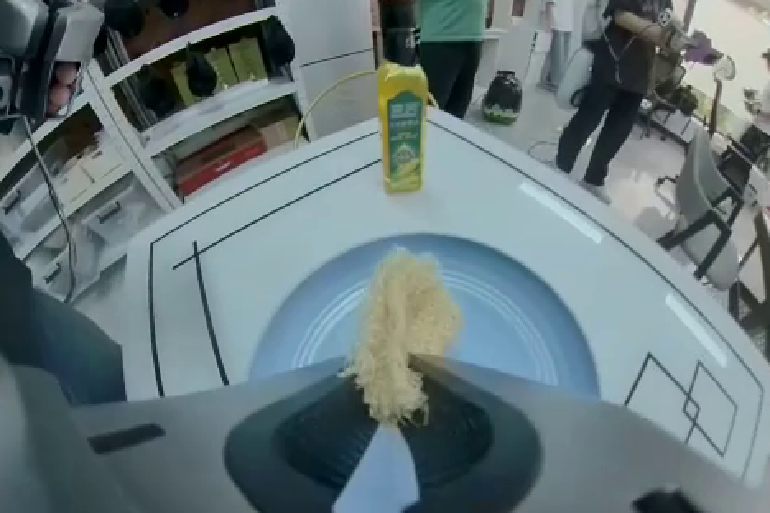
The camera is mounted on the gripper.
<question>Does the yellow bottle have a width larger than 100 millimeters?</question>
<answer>nope</answer>
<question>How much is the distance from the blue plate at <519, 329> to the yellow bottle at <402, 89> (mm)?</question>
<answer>roughly 237 millimeters</answer>
